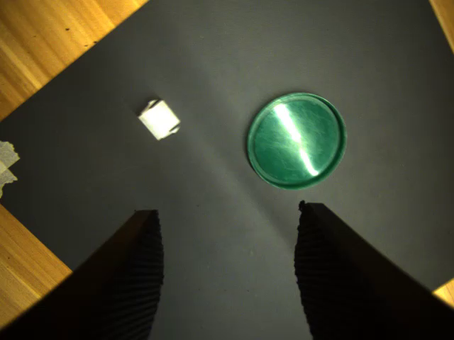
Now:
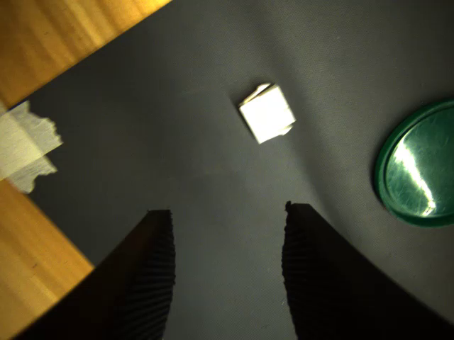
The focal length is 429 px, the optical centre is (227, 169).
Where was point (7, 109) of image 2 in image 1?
out of view
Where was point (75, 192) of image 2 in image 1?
out of view
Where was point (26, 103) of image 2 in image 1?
out of view
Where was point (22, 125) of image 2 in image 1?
out of view
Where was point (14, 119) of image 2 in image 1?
out of view
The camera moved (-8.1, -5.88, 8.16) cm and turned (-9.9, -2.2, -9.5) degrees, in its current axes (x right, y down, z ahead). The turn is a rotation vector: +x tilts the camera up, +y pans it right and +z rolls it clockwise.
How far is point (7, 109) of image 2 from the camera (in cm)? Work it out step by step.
Same point in image 1: out of view, so can't triangulate
Depth by eye ≈ 27.5 cm
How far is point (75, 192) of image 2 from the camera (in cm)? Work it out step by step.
Same point in image 1: out of view, so can't triangulate
Depth by eye ≈ 30.2 cm
